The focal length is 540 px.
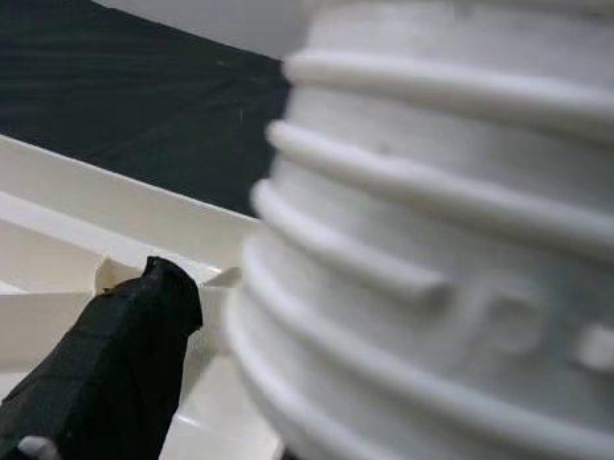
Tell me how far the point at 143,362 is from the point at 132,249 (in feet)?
0.56

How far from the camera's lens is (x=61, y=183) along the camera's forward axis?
0.26m

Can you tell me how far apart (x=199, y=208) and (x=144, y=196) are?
2.7cm

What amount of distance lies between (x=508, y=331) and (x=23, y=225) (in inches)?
9.27

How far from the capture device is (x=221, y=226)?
242mm

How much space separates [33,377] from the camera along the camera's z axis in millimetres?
68

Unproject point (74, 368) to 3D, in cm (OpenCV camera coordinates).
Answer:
(-2.9, 1.7, 6.8)

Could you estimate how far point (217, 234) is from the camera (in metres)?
0.24

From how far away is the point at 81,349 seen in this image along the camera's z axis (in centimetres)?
7.1

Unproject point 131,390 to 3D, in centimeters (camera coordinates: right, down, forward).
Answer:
(-2.4, 2.2, 7.5)

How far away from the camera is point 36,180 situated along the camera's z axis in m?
0.26

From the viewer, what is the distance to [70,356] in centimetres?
7.0

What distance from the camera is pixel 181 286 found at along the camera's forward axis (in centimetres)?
10.0

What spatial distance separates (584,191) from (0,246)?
0.23m

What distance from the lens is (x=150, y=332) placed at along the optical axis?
8.3 cm

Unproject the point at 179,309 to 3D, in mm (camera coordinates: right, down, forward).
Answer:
(-23, 14, 97)
